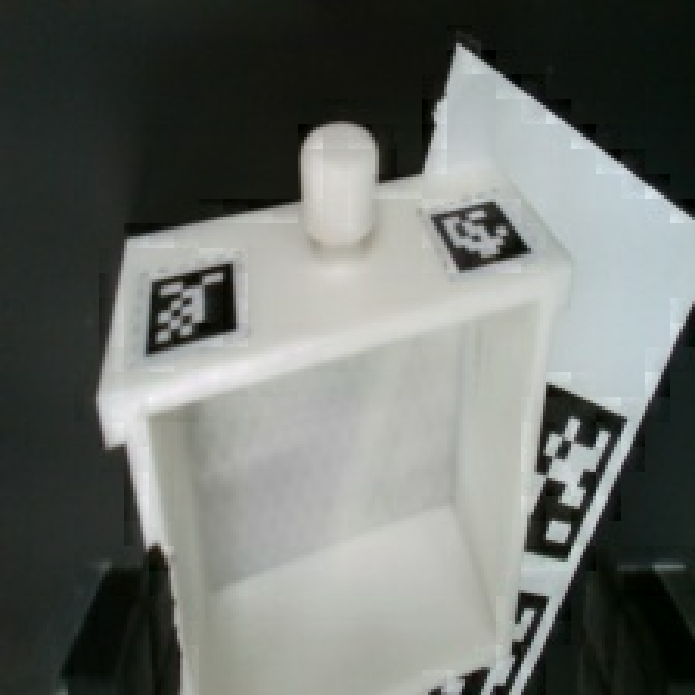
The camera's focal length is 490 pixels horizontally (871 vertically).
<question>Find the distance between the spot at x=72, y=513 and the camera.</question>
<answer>About 15.8 cm.</answer>
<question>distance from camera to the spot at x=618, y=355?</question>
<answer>About 20.4 cm.</answer>
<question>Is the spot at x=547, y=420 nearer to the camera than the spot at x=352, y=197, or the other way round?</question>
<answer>The spot at x=352, y=197.</answer>
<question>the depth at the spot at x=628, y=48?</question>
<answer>About 16.2 cm.</answer>
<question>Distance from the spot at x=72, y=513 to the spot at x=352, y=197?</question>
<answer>About 11.1 cm.</answer>
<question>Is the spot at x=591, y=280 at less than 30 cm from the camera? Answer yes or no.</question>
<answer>Yes.</answer>
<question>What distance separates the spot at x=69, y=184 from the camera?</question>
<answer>About 12.9 cm.</answer>
